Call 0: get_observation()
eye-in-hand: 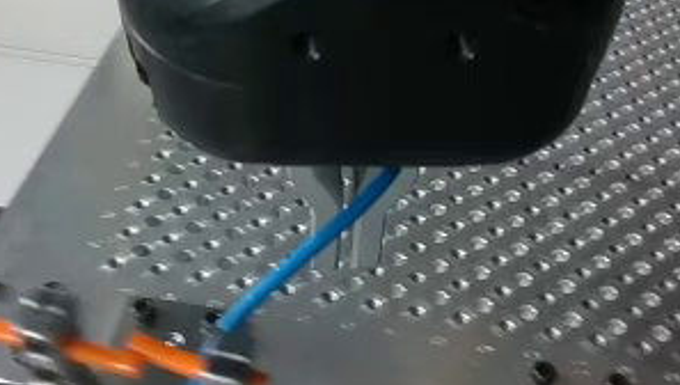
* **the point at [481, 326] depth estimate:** 31.6 cm
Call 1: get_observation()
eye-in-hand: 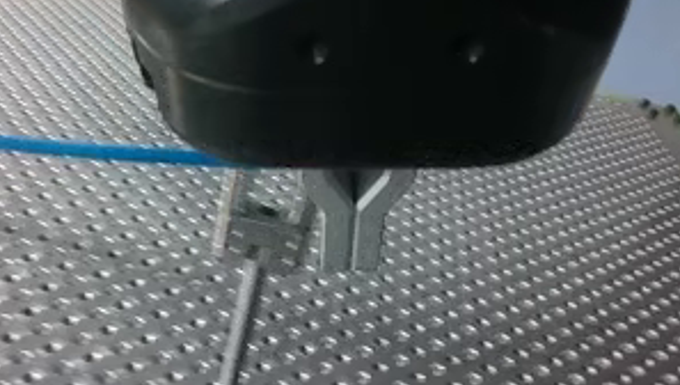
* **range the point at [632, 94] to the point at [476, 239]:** 49.3 cm
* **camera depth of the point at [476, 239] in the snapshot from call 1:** 50.0 cm
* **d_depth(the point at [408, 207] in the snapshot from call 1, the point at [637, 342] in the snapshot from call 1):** 8.0 cm
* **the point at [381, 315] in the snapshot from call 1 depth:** 40.3 cm
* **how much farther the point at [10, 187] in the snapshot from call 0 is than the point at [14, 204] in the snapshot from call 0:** 94.8 cm
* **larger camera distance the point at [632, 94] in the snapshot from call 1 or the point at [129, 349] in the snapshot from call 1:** the point at [632, 94] in the snapshot from call 1
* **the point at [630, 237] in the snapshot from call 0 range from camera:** 37.4 cm
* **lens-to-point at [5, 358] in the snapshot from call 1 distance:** 31.2 cm
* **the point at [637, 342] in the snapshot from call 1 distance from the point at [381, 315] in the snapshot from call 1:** 16.4 cm
